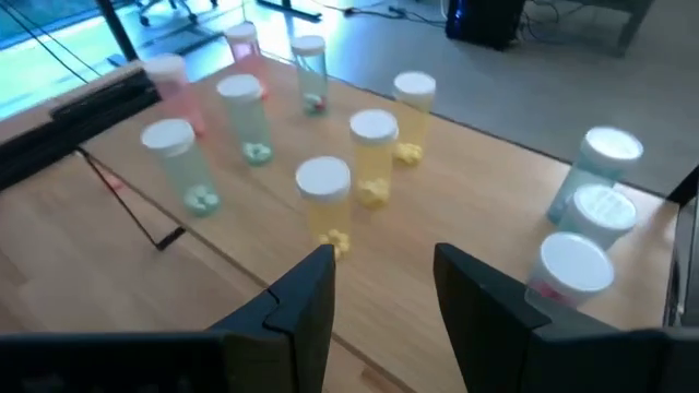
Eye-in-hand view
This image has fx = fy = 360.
**Sweeping a ruler's edge top-to-bottom across the picture, which object does it meet first, the white cap at (323, 179) or the pink bottle at (164, 67)?**
The pink bottle

**If the arm picks up objects in order from the right of the image to the left, which does it grab first, the white cap at (323, 179) or the pink bottle at (164, 67)?**
The white cap

**Does the pink bottle at (164, 67) fail to be nearer the camera than the white cap at (323, 179)?**
Yes

**If the pink bottle at (164, 67) were pushed farther away from the gripper in the camera view, which side of the gripper would it end up on, right or left?**
Left

**If they were exactly equal in size, which would fill more of the frame: the white cap at (323, 179) or the pink bottle at (164, 67)?**
The white cap

